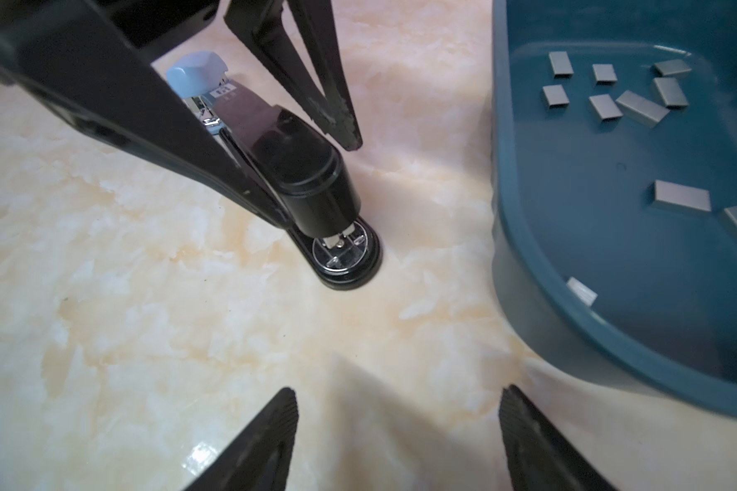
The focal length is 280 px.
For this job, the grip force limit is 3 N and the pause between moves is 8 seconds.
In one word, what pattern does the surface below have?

Marbled

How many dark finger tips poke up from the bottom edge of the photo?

There are two finger tips at the bottom edge.

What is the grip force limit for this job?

The grip force limit is 3 N.

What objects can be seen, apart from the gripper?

A stapler, a tub and small metal pieces

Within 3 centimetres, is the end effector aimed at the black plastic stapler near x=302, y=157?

nope

